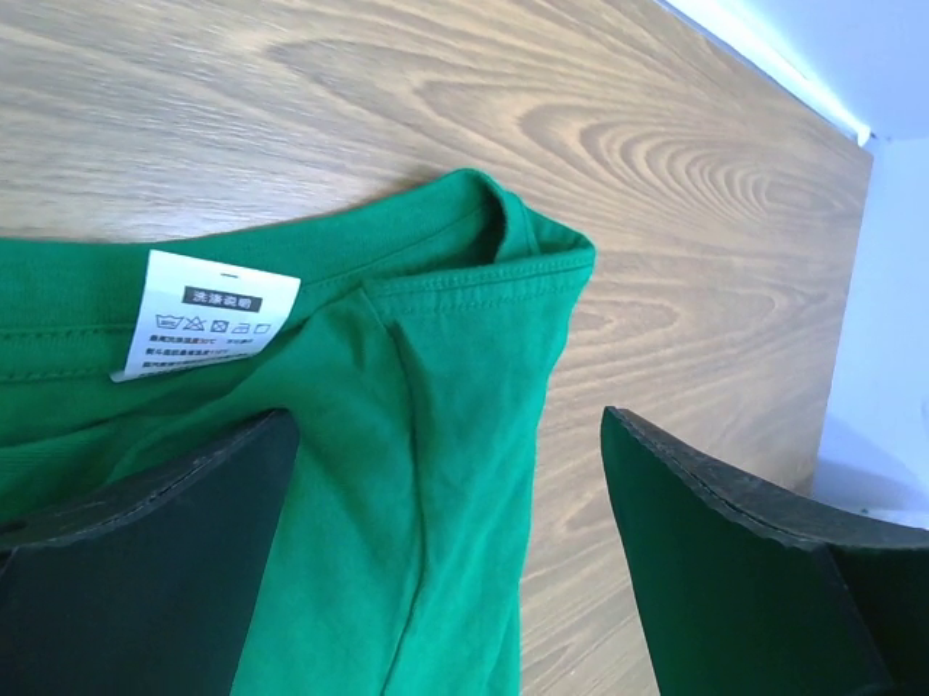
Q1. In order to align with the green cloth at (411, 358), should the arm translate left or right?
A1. left

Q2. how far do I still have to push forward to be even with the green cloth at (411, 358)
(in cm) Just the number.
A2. 2.1

